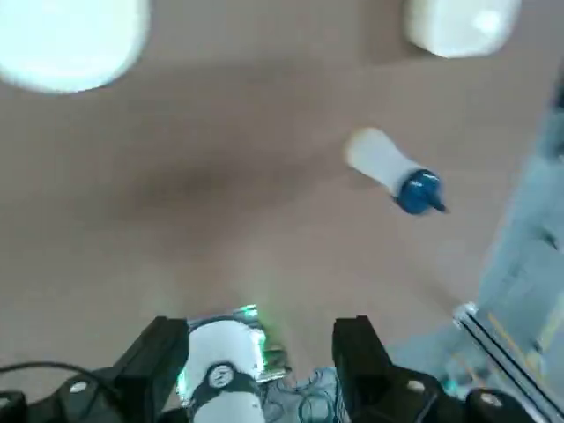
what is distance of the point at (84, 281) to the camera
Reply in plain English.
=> I'd say 53.7 centimetres.
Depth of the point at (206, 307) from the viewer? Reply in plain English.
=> About 63.9 centimetres from the camera.
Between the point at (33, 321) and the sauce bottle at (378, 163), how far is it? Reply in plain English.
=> ~59.7 centimetres
